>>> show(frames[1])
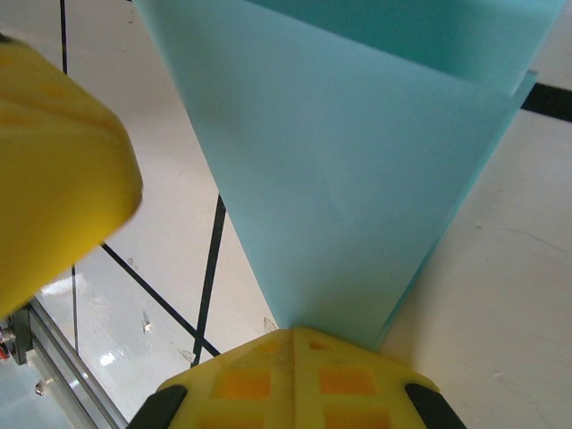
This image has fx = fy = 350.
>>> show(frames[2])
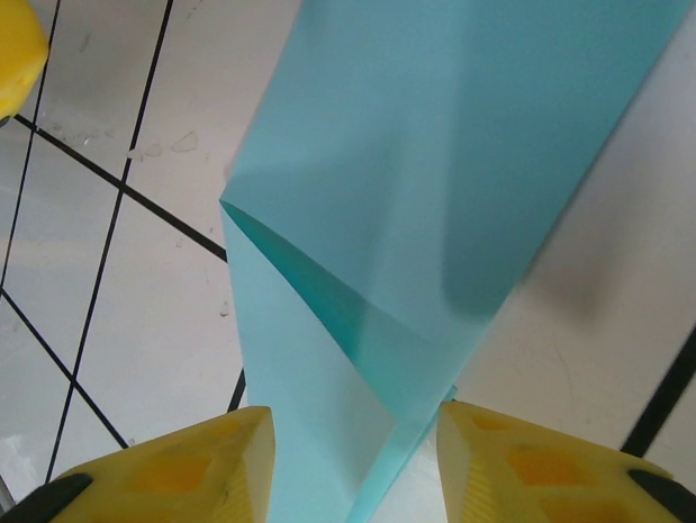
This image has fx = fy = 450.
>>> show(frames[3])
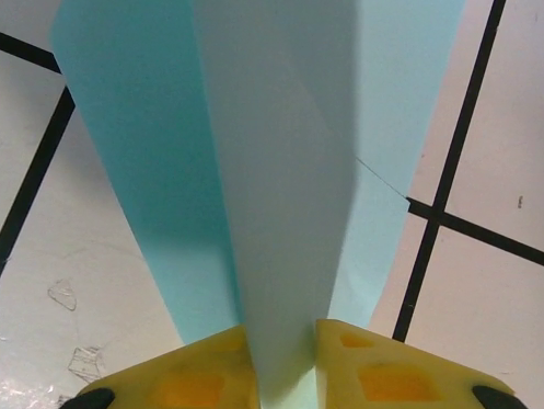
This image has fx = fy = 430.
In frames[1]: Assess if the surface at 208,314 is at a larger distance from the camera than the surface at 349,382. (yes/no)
Yes

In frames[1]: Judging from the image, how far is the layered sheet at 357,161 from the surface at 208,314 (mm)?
~76 mm

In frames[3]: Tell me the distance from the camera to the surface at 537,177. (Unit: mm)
~127 mm

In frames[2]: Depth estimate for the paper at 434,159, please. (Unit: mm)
~113 mm

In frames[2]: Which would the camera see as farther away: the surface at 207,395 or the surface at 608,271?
The surface at 207,395

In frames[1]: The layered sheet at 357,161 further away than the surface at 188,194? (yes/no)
No

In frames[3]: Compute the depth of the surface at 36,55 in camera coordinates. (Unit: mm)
~101 mm

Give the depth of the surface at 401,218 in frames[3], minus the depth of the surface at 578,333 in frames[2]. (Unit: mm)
22 mm

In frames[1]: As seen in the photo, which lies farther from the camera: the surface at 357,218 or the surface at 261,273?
The surface at 261,273

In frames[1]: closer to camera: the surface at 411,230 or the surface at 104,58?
The surface at 411,230

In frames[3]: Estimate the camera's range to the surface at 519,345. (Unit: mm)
~123 mm

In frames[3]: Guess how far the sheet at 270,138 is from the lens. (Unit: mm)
~108 mm

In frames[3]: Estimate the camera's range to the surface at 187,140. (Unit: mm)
~104 mm

